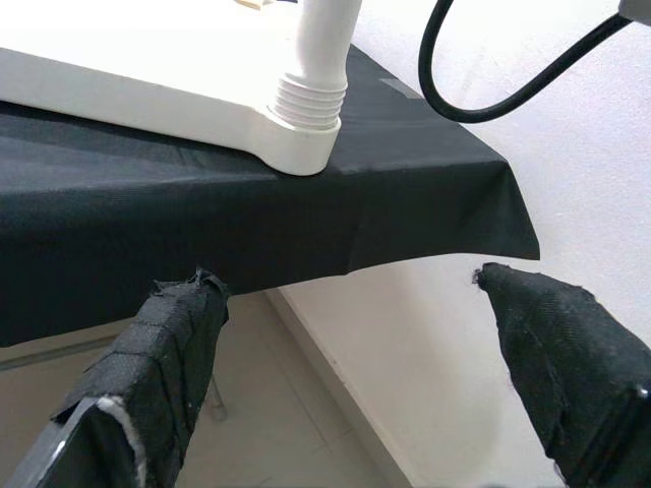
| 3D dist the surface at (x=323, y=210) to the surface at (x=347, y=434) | 70.4cm |
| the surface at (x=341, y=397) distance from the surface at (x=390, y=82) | 66.8cm |
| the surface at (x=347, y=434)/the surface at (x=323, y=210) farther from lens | the surface at (x=347, y=434) |
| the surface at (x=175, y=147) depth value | 30.1cm |
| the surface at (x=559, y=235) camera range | 49.1cm |
